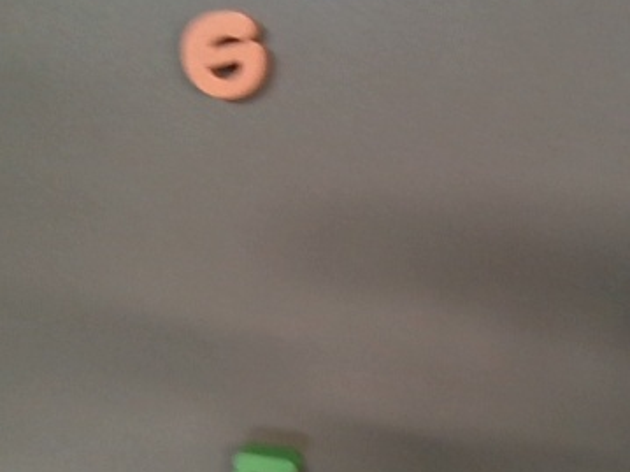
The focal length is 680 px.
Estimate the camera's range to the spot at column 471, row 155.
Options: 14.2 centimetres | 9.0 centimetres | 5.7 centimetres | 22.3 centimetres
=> 22.3 centimetres
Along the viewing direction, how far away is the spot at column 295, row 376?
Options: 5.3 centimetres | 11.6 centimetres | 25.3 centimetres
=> 25.3 centimetres
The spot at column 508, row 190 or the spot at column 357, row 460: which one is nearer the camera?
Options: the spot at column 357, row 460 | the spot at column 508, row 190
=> the spot at column 508, row 190
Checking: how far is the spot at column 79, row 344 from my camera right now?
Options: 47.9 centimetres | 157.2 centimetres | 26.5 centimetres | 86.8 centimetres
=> 26.5 centimetres
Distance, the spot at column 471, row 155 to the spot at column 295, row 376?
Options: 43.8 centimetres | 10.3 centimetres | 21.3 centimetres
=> 10.3 centimetres
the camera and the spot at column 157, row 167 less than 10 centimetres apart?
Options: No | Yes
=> No
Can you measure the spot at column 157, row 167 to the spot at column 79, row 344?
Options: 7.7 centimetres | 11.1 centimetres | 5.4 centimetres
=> 7.7 centimetres
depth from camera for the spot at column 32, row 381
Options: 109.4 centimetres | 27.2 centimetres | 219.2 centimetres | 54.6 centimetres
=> 27.2 centimetres
